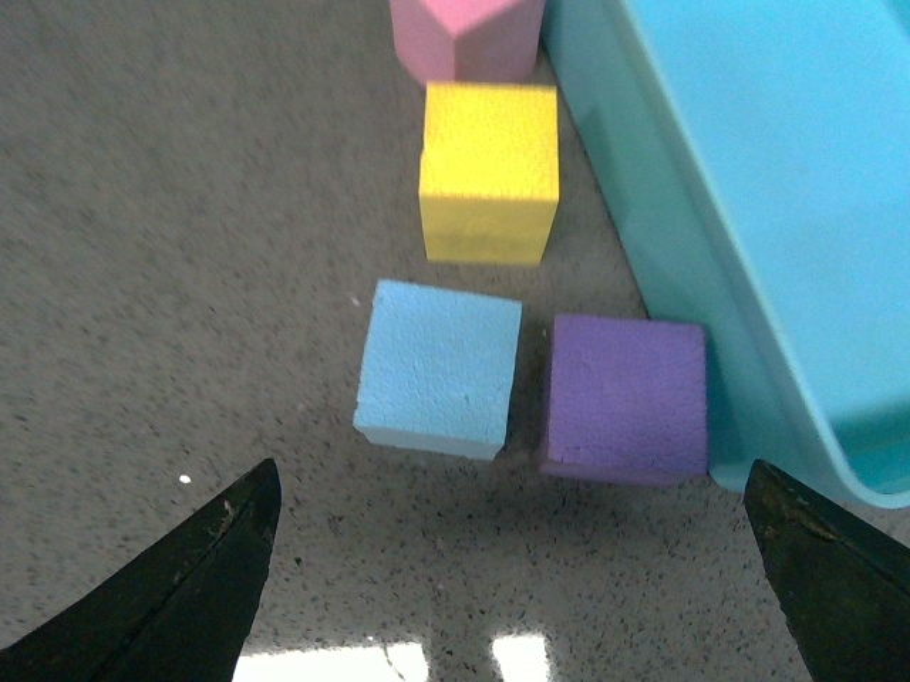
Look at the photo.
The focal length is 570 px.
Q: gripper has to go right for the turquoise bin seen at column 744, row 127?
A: Yes.
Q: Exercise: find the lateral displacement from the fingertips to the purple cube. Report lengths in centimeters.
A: Compared with the fingertips, the purple cube sits off to the side by 5.5 centimetres to the right.
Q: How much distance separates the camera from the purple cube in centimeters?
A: In this image, the depth of the purple cube is roughly 20.8 centimetres.
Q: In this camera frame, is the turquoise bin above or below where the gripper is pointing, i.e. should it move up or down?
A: To aim directly at the turquoise bin, the end effector must shift, in its own camera frame, up.
